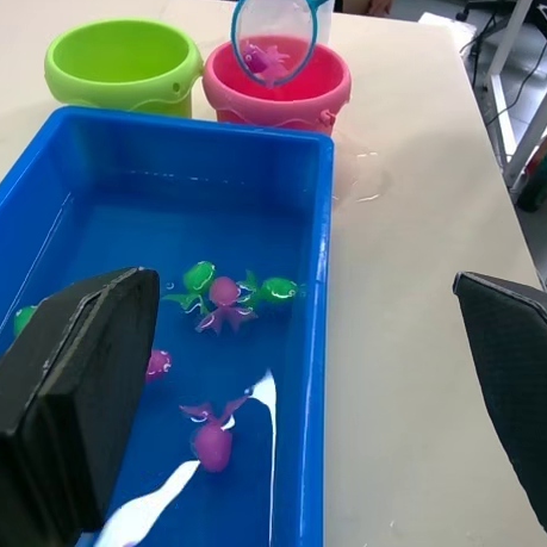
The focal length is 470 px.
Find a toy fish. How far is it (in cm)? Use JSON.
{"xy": [199, 278], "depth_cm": 28.1}
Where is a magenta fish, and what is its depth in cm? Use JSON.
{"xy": [212, 440], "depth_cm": 22.6}
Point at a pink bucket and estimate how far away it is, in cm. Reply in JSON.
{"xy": [308, 103], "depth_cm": 34.2}
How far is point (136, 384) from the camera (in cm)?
8.1
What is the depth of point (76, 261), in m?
0.30
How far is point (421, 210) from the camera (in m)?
0.40
